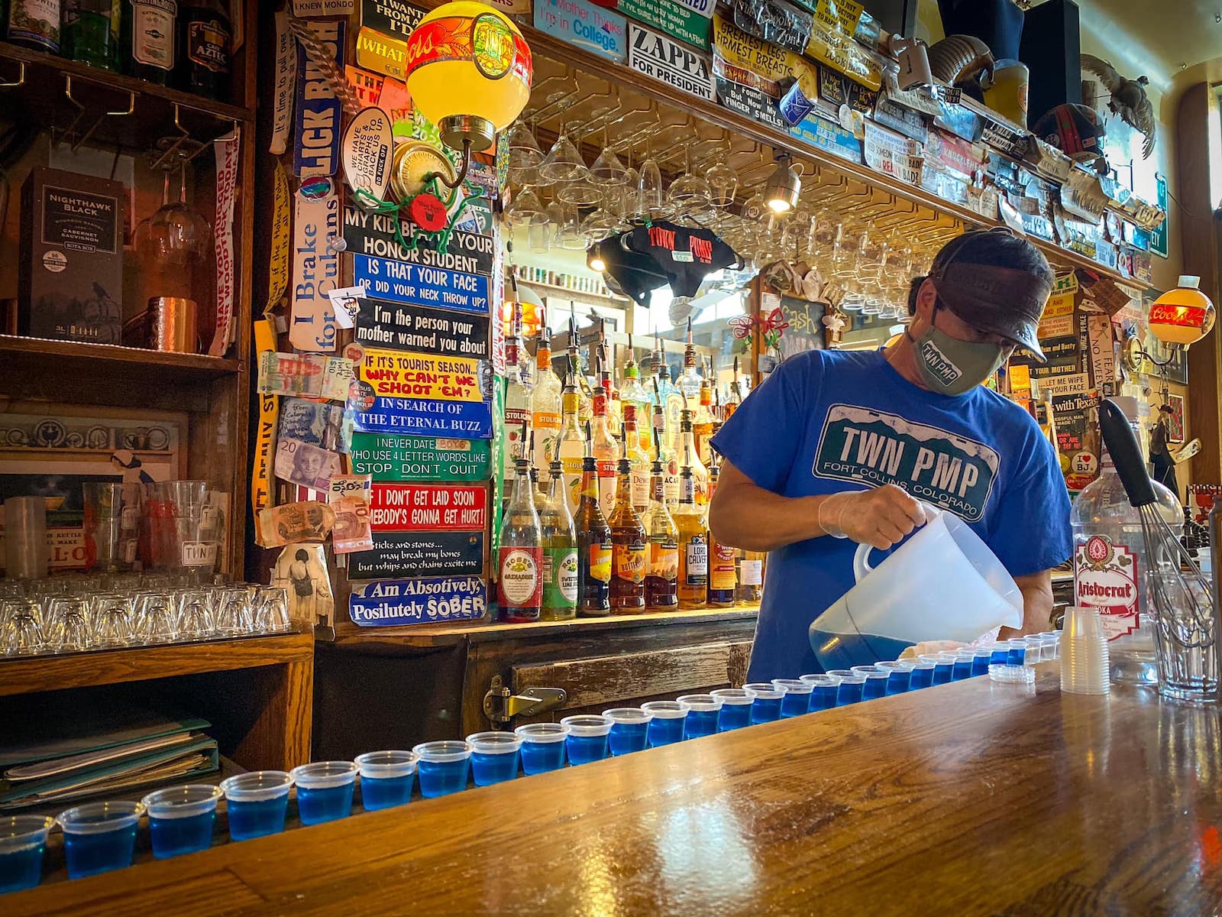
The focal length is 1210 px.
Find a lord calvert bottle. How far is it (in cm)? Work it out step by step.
Pixel: (593, 544)
Opposite edges: (588, 429), (596, 615)
Span in pixels = √((596 − 588)² + (615 − 429)²) = 186 px
True span ≈ 31.9 cm
Depth = focal length × true span / span in pixels = 1210 × 31.9 / 186 = 207.5 cm
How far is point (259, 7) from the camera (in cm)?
187.2
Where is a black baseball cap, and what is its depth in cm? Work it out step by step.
Pixel: (995, 284)
Opposite edges: (947, 242), (1046, 361)
Span in pixels = √((1046 − 947)² + (361 − 242)²) = 155 px
True span ≈ 22.7 cm
Depth = focal length × true span / span in pixels = 1210 × 22.7 / 155 = 177.2 cm
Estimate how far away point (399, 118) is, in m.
1.825
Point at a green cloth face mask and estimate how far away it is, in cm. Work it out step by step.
Pixel: (955, 361)
Opposite edges: (916, 354), (999, 368)
Span in pixels = √((999 − 916)² + (368 − 354)²) = 84 px
True span ≈ 12.5 cm
Depth = focal length × true span / span in pixels = 1210 × 12.5 / 84 = 180.1 cm
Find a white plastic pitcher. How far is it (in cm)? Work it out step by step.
Pixel: (926, 590)
Opposite edges: (810, 626), (1006, 572)
Span in pixels = √((1006 − 810)² + (626 − 572)²) = 203 px
True span ≈ 24.0 cm
Depth = focal length × true span / span in pixels = 1210 × 24.0 / 203 = 143.1 cm
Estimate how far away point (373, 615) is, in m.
1.777
